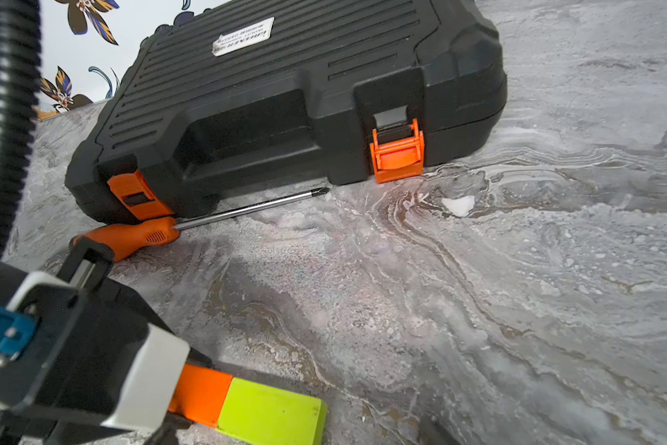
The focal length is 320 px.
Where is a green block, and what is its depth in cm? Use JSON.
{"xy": [273, 418], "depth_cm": 17.7}
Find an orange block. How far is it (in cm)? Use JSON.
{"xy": [203, 386], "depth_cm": 19.8}
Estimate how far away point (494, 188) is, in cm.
23.1
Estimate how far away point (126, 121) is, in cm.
30.4
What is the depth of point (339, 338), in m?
0.206
